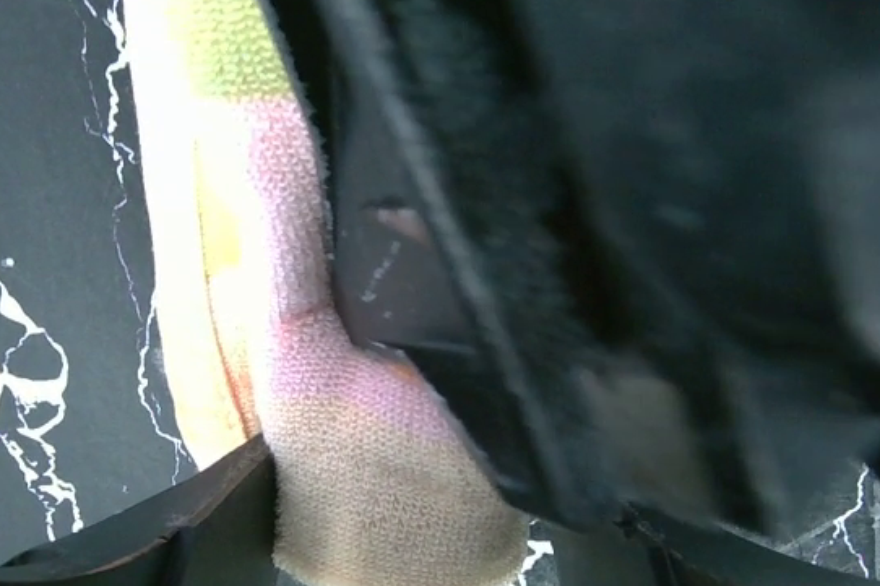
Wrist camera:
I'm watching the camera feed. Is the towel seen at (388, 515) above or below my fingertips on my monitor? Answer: below
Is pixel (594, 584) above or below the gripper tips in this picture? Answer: below
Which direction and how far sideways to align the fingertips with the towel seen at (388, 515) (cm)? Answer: 0.5 centimeters left
